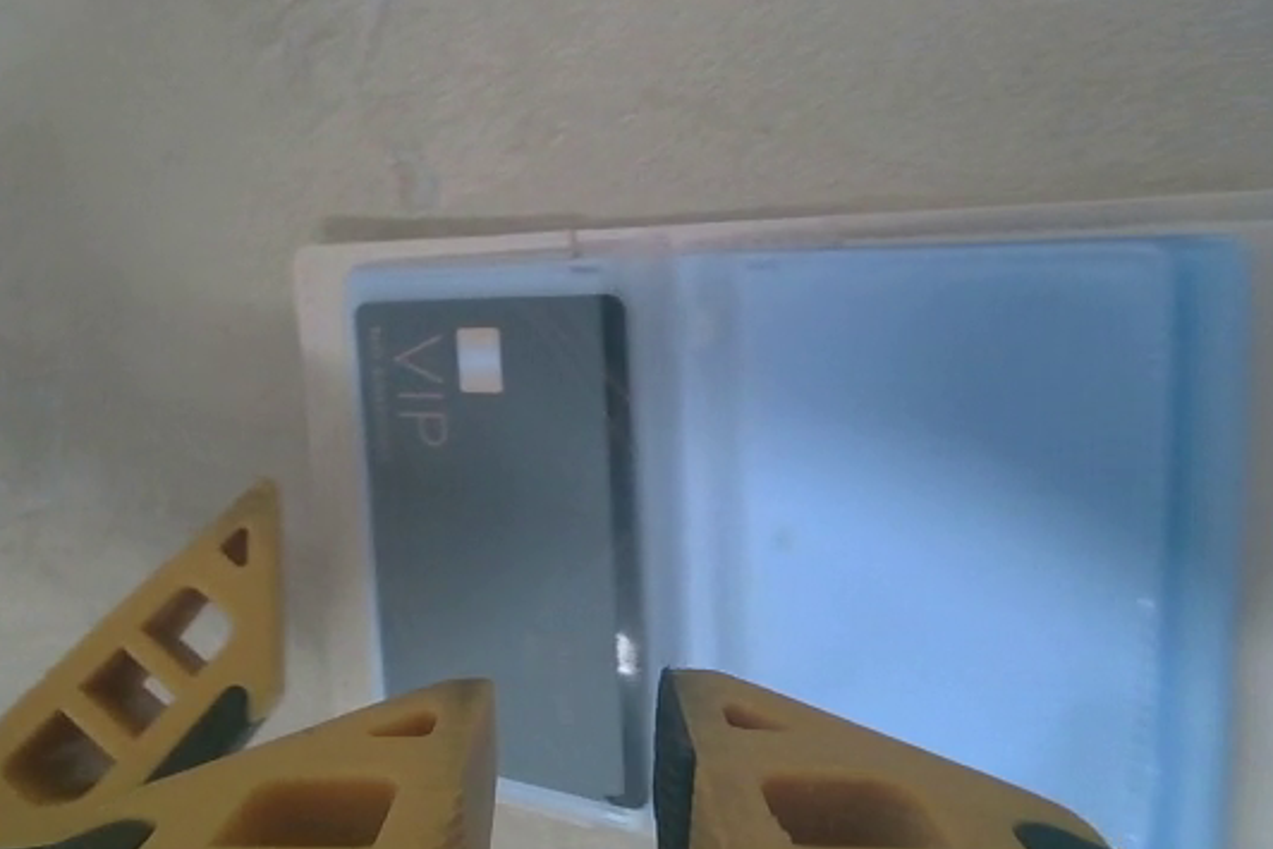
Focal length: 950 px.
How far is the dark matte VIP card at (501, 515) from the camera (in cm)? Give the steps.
Physical size ≈ 8.8 cm
Edge pixels: (489, 297), (517, 777)
Apparent size = √((517 − 489)² + (777 − 297)²) = 481 px
Depth = focal length × physical size ÷ apparent size = 950 × 8.8 ÷ 481 = 17.4 cm
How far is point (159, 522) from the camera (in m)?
0.222
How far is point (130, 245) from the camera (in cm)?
21.5
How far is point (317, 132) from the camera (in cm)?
18.3
